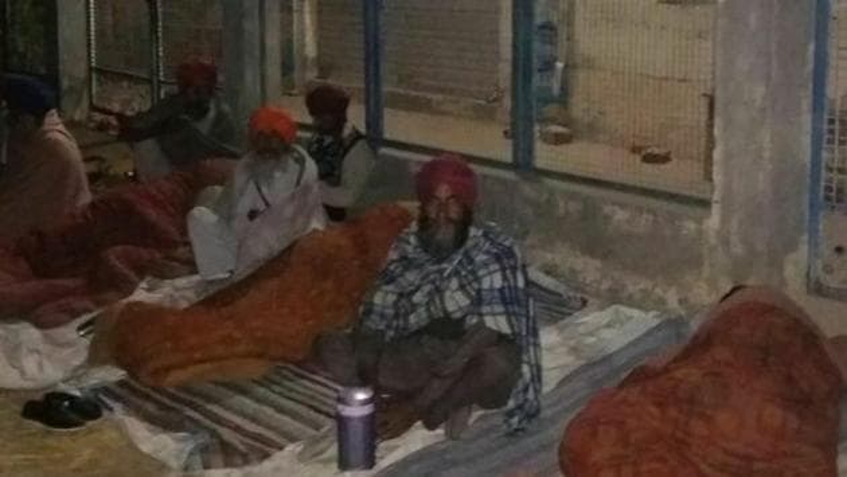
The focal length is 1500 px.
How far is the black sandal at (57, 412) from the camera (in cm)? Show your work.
Opposite edges: (24, 403), (100, 418)
Real span ≈ 29.0 cm
Span in the image = √((100 − 24)² + (418 − 403)²) = 77 px
Depth = focal length × real span / span in the image = 1500 × 29.0 / 77 = 564.9 cm
